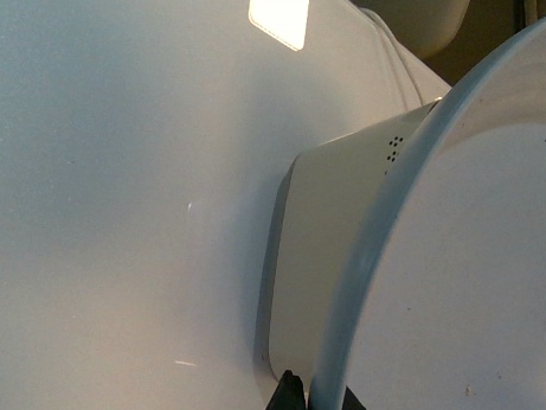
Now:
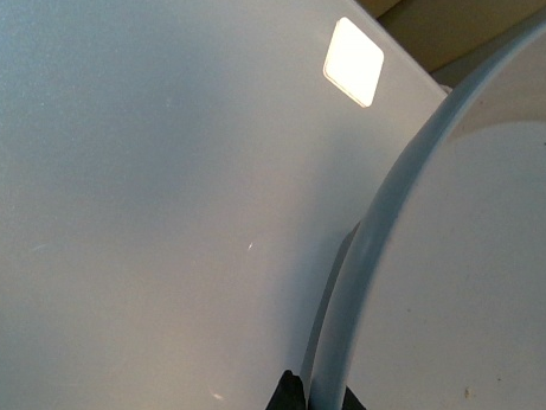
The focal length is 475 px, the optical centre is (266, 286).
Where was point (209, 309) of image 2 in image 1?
[121, 235]
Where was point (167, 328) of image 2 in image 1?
[76, 262]
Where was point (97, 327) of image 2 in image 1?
out of view
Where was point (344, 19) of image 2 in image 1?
out of view
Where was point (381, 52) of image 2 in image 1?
out of view
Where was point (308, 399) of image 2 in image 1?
on the gripper
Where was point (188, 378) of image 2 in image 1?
[112, 311]
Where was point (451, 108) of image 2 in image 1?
on the gripper
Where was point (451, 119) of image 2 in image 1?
on the gripper
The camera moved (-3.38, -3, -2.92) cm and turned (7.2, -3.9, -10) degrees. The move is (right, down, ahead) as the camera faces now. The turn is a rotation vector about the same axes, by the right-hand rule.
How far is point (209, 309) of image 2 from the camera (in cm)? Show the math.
Same point in image 1: (121, 235)
Lens distortion: small
Corrected for the turn = (121, 235) rotated by (-7.2, 3.9, 10) degrees = (162, 274)
Parallax in x = 162 - 209 = -47 px
Pixels from centre = 162 - 266 = -104 px
Depth = (focal length · move right - pixels from centre · move ahead) / parallax = (475 · (-3.38) - (-104) · (-2.92)) / (-47) = (-1605.5 - 303.68) / (-47) = -1909.18 / (-47) = 40.6 cm
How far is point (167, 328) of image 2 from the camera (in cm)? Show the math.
Same point in image 1: (76, 262)
Lens distortion: small
Corrected for the turn = (76, 262) rotated by (-7.2, 3.9, 10) degrees = (115, 292)
Parallax in x = 115 - 167 = -52 px
Pixels from centre = 115 - 266 = -151 px
Depth = (focal length · move right - pixels from centre · move ahead) / parallax = (475 · (-3.38) - (-151) · (-2.92)) / (-52) = (-1605.5 - 440.92) / (-52) = -2046.42 / (-52) = 39.4 cm
